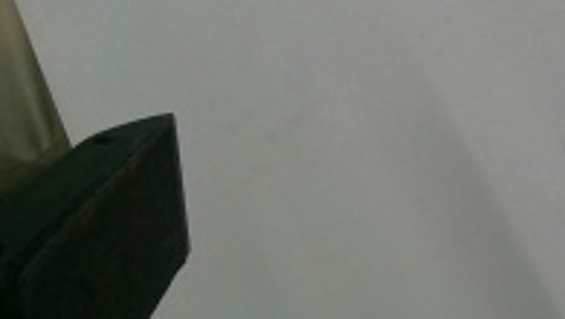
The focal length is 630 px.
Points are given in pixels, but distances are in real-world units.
> dist the spot at column 540, row 105 to the spot at column 212, row 253?
Approximately 0.131 m.
> Who's closer to the camera, the spot at column 404, row 216 or the spot at column 99, row 291?
The spot at column 99, row 291.
> How far are the spot at column 404, row 216 and the spot at column 230, row 24 from each other?
Approximately 0.103 m.
> Between the spot at column 230, row 24 and the spot at column 540, row 105, which is at greater depth?
The spot at column 230, row 24.
